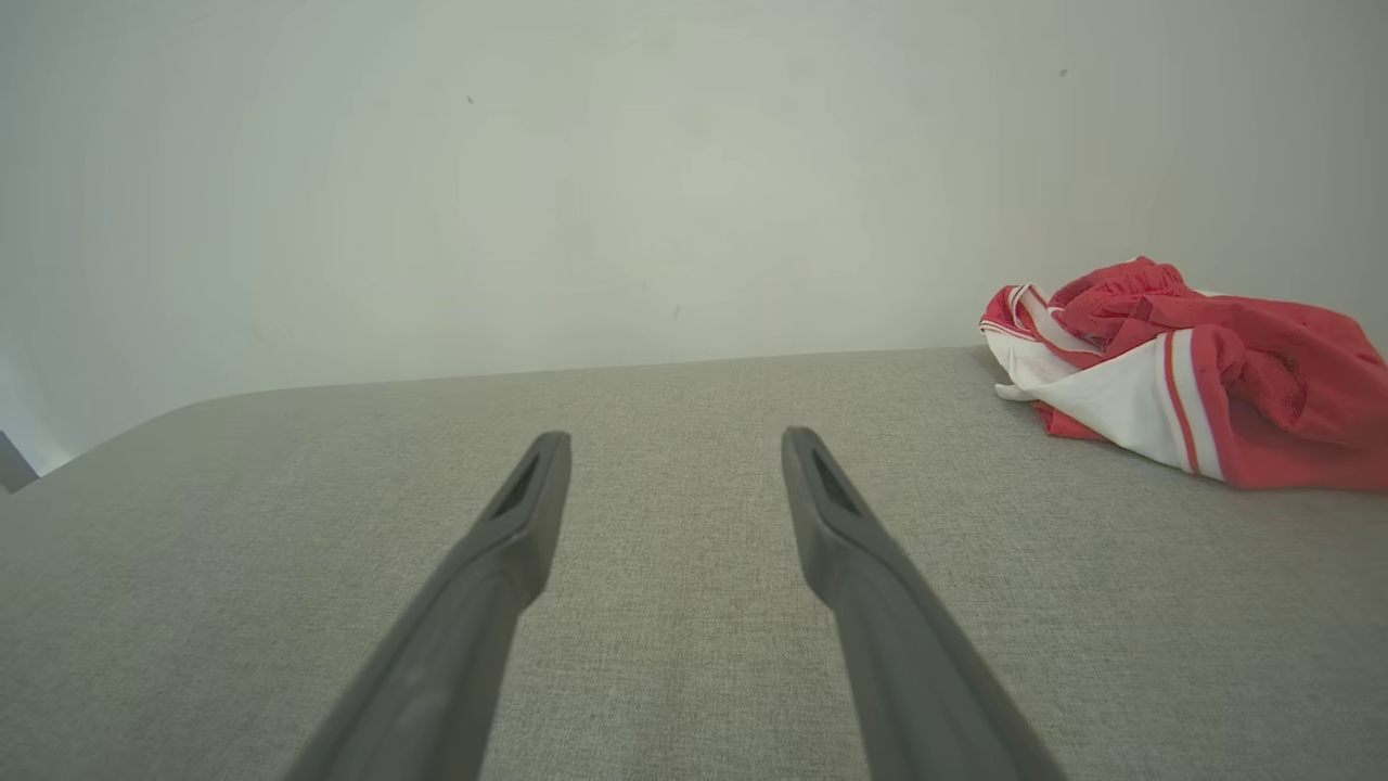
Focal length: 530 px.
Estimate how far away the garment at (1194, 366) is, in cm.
26.7
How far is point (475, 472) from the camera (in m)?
0.331
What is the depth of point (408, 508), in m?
0.304
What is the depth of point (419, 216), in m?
0.624
